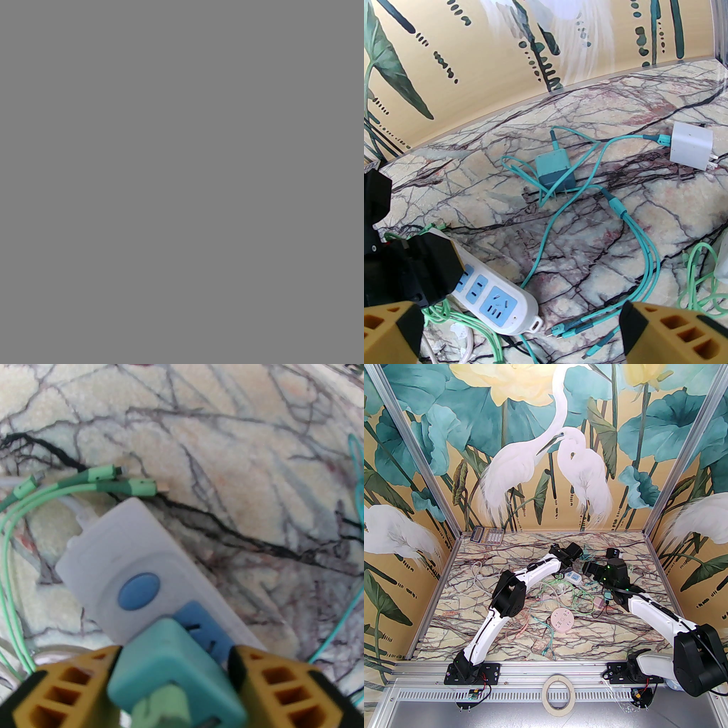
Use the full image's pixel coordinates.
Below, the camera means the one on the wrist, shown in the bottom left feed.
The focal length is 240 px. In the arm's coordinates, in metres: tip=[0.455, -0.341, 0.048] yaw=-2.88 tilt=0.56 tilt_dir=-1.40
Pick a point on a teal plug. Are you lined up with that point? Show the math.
Teal plug: pixel (163, 670)
Where the gripper would land: (166, 648)
Gap right in the picture ≈ -0.003 m
Gap up in the picture ≈ 0.010 m, ignoring height (the point only appears below the landing spot because of the viewpoint)
Picture right, in the arm's axes = (cos(yaw), sin(yaw)) = (cos(-2.88), sin(-2.88)) = (-0.966, -0.259)
Picture up, in the arm's axes = (-sin(yaw), cos(yaw)) = (0.259, -0.966)
Move = gap right × picture right + gap up × picture up = -0.003 × (-0.966, -0.259) + 0.010 × (0.259, -0.966) = (0.005, -0.009) m
Target = tip + move = (0.455, -0.341) + (0.005, -0.009) = (0.460, -0.350) m
Length of the move = √(0.005² + (-0.009)²) = 0.010 m
Lined up (within 0.02 m)? 0.010 < 0.02, so yes
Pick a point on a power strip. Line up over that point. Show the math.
Power strip: pixel (113, 542)
Where the gripper would land: (166, 648)
Gap right in the picture ≈ -0.021 m
Gap up in the picture ≈ 0.045 m
Picture right, in the arm's axes = (cos(yaw), sin(yaw)) = (cos(-2.88), sin(-2.88)) = (-0.966, -0.259)
Picture up, in the arm's axes = (-sin(yaw), cos(yaw)) = (0.259, -0.966)
Move = gap right × picture right + gap up × picture up = -0.021 × (-0.966, -0.259) + 0.045 × (0.259, -0.966) = (0.032, -0.038) m
Target = tip + move = (0.455, -0.341) + (0.032, -0.038) = (0.487, -0.379) m
Length of the move = √(0.032² + (-0.038)²) = 0.050 m
Lined up before the move (within 0.02 m)? 0.050 ≥ 0.02, so no
